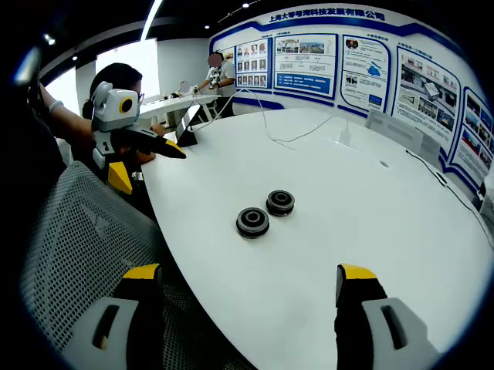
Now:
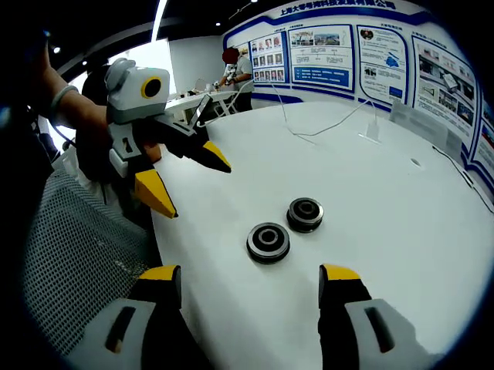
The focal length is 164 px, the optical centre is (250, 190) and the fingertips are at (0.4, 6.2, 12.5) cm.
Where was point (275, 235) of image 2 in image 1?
[258, 216]
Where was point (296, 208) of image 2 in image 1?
[273, 197]
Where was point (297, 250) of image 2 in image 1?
[275, 229]
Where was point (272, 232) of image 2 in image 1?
[255, 214]
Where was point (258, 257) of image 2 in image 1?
[245, 232]
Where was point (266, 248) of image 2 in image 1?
[251, 225]
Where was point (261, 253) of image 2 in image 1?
[247, 228]
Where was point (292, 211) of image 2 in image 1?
[270, 199]
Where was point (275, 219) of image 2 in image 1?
[257, 204]
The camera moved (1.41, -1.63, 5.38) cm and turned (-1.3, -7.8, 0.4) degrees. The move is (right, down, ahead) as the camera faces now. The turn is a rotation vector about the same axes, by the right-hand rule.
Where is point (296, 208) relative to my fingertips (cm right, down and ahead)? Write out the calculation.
Same point in image 1: (273, 197)
Lens distortion: small
With the camera's turn undone = (273, 197) rotated by (1.3, 7.8, -0.4) degrees = (296, 193)
Shift in y = 193 - 208 = -15 px
Pixels from centre = 193 - 190 = 3 px
Depth = (focal length * move down - pixels from centre * move ahead) / shift = (164 * (-1.63) - 3 * 5.38) / (-15) = (-267.32 - 16.14) / (-15) = -283.46 / (-15) = 18.9 cm
Right of the camera ~ 5.5 cm
Down from the camera ~ 2.1 cm
From the fingertips = (right, down, depth) - fingertips = (5.5, 2.1, 18.9) - (0.4, 6.2, 12.5) = (5.1, -4.1, 6.4) cm
Between the fingers? no
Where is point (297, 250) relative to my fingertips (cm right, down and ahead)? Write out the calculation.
Same point in image 1: (275, 229)
Lens distortion: too large to triangulate
Depth ~ 16.0 cm
Right of the camera ~ 5.1 cm
Down from the camera ~ 6.4 cm
From the fingertips = (right, down, depth) - fingertips = (5.1, 6.4, 16.0) - (0.4, 6.2, 12.5) = (4.7, 0.2, 3.5) cm
Between the fingers? no
